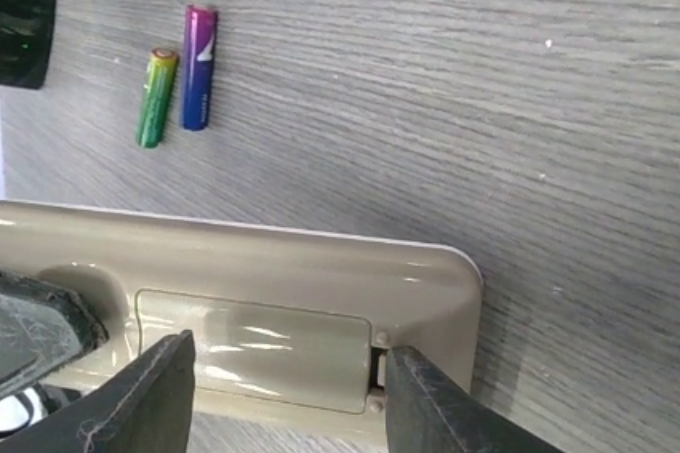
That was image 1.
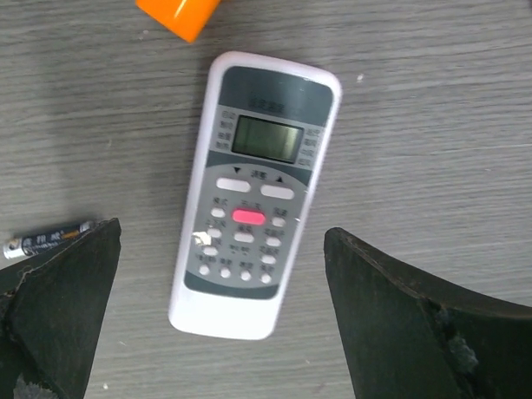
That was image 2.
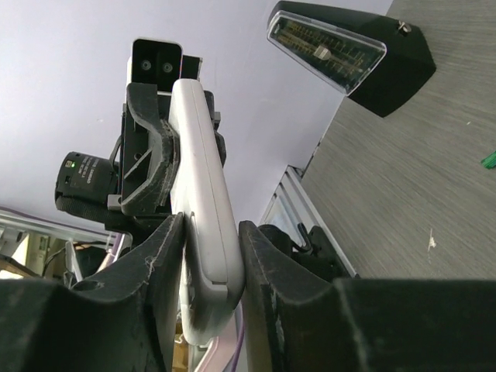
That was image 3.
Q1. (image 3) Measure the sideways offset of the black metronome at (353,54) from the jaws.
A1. 17 centimeters right.

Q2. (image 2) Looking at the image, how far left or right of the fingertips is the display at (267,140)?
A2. That's 2 centimeters right.

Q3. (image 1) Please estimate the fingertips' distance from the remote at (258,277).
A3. Something like 2 centimeters.

